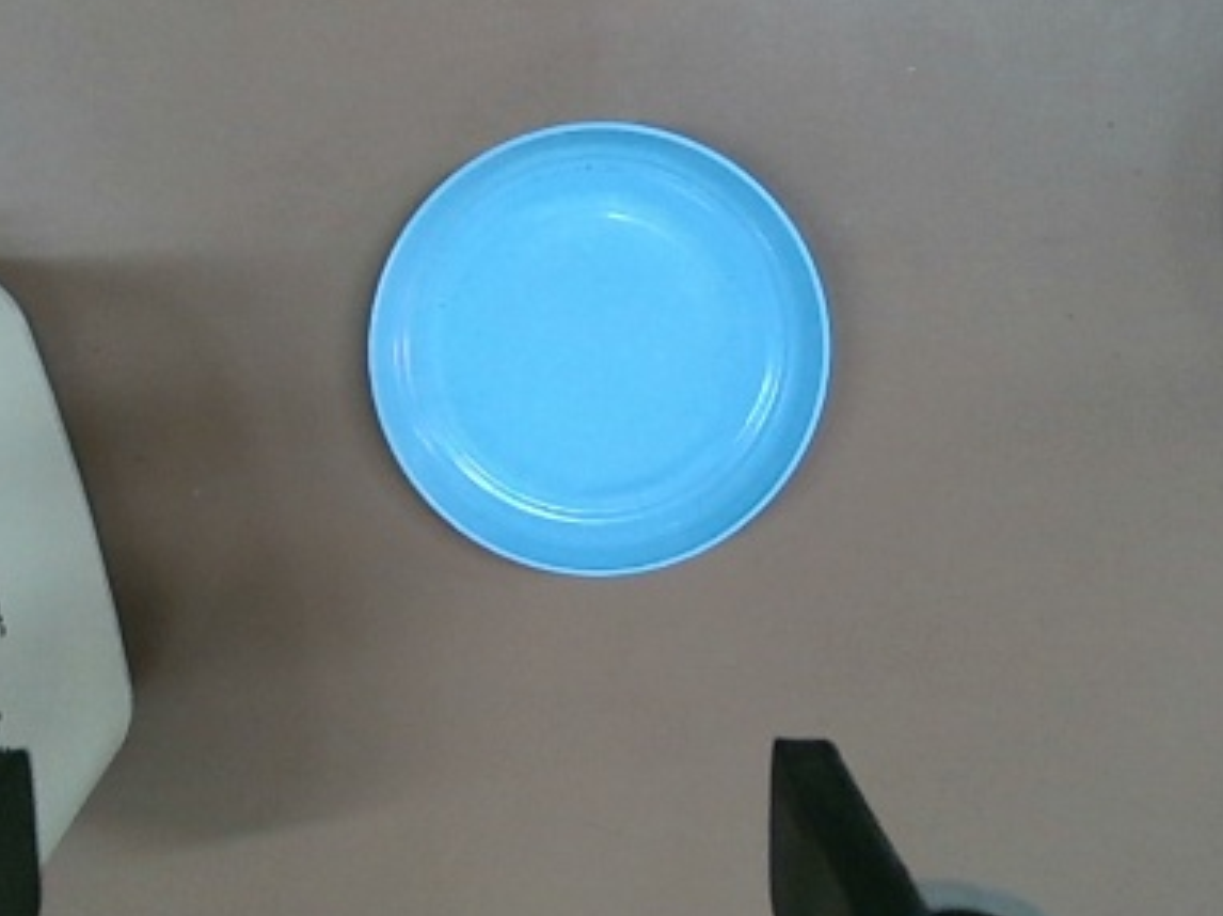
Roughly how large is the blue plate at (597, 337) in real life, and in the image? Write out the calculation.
Real size ~ 19.7 cm
Edge pixels: (369, 349), (827, 349)
Size in pixels = 827 - 369 = 458 px
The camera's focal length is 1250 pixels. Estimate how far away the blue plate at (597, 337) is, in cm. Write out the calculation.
Distance = focal length * real size / size in pixels = 1250 * 19.7 / 458 = 53.8 cm
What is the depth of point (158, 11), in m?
0.54
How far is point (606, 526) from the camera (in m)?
0.56
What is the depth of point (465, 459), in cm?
55.4
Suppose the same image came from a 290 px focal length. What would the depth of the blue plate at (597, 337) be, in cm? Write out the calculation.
Distance = focal length * real size / size in pixels = 290 * 19.7 / 458 = 12.5 cm
